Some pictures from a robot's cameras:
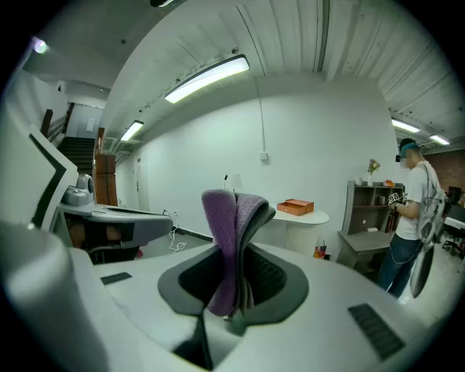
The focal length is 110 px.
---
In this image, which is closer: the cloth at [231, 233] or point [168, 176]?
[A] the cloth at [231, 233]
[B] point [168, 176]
[A] the cloth at [231, 233]
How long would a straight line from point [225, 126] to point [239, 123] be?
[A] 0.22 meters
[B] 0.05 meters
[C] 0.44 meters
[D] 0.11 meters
[A] 0.22 meters
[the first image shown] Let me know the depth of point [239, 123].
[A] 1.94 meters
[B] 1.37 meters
[B] 1.37 meters
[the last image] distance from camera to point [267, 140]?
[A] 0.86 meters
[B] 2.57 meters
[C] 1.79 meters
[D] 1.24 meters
[D] 1.24 meters
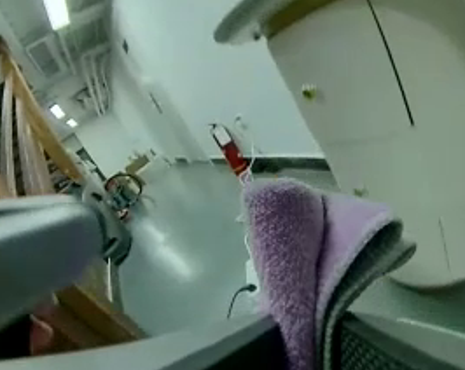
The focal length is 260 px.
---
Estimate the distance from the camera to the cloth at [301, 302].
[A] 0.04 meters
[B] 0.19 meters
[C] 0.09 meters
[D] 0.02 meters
[C] 0.09 meters
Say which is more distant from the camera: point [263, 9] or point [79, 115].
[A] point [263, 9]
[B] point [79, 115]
[B] point [79, 115]
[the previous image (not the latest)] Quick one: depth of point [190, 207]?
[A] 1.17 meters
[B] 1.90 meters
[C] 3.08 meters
[B] 1.90 meters
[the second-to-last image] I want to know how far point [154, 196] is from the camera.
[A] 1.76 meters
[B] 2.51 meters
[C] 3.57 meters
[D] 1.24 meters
[B] 2.51 meters
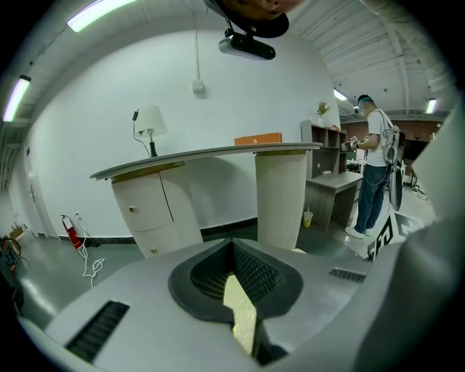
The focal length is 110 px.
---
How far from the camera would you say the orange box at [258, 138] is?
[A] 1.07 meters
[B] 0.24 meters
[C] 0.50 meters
[C] 0.50 meters
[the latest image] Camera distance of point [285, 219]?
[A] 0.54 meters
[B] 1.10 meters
[A] 0.54 meters
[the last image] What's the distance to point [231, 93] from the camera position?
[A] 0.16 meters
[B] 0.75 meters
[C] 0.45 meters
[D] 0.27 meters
[B] 0.75 meters
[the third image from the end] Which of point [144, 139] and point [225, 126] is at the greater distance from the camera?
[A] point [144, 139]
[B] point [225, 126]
[A] point [144, 139]
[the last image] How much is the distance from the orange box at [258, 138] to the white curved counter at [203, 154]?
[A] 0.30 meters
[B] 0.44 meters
[A] 0.30 meters
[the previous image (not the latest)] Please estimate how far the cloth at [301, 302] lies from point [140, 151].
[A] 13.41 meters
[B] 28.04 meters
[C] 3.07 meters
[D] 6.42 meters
[D] 6.42 meters
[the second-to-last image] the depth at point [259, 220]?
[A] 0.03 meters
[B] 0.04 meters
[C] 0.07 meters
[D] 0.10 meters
[D] 0.10 meters
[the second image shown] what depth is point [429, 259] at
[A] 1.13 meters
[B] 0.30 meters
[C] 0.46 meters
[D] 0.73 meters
[C] 0.46 meters
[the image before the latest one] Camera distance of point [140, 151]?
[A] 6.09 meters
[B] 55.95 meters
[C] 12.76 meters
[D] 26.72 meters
[A] 6.09 meters
